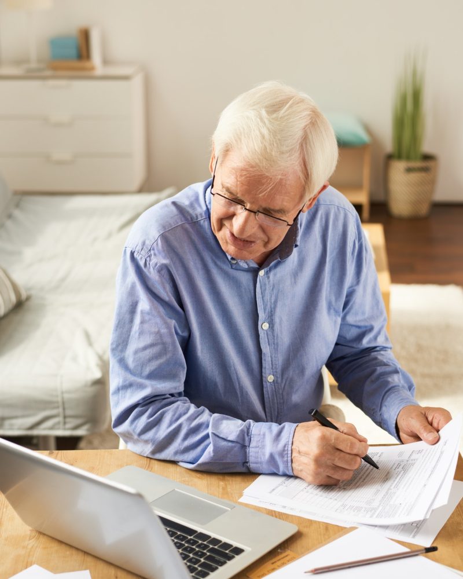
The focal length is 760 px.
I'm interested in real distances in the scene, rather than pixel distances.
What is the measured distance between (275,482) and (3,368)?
3.90 feet

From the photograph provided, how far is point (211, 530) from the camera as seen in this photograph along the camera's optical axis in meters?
0.90

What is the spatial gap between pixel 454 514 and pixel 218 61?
4384mm

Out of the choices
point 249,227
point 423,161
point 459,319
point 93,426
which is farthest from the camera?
point 423,161

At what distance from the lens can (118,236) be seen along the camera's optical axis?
3092mm

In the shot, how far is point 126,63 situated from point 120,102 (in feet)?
1.95

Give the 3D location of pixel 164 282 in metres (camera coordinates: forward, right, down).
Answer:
(1.18, -0.11, -0.01)

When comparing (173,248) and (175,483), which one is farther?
(173,248)

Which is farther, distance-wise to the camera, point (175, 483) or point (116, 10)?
point (116, 10)

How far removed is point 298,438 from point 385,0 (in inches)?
170

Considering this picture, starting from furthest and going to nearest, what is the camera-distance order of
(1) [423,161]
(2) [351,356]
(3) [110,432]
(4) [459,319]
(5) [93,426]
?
(1) [423,161] → (4) [459,319] → (3) [110,432] → (5) [93,426] → (2) [351,356]

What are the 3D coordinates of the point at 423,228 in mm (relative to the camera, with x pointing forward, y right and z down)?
(4680, 1189, -378)

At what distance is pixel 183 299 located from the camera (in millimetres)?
1212

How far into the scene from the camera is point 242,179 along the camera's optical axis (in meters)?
1.10

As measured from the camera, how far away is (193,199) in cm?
125

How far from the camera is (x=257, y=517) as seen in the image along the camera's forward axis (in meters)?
0.93

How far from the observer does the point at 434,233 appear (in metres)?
4.59

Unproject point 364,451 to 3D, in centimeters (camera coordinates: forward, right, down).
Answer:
(104, 18, 22)

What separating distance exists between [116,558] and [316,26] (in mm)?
4508

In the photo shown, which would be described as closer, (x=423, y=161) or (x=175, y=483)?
(x=175, y=483)

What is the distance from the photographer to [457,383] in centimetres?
272

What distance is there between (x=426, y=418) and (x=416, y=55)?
164 inches

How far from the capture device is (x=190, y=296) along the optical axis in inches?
48.0
